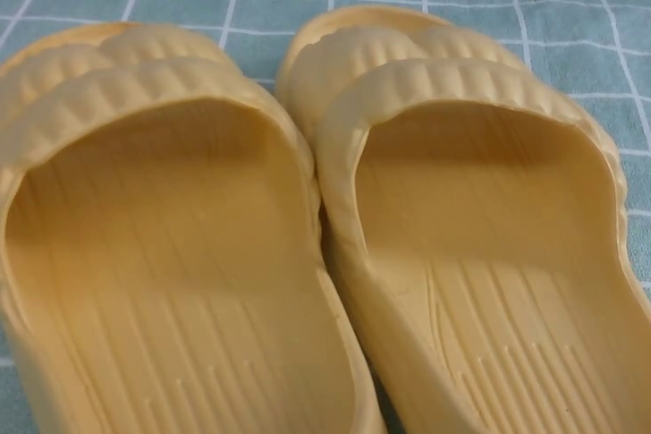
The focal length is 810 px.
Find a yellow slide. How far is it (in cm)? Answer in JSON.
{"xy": [140, 187], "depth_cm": 27.6}
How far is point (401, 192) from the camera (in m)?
0.289
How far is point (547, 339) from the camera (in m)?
0.248
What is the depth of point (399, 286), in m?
0.256
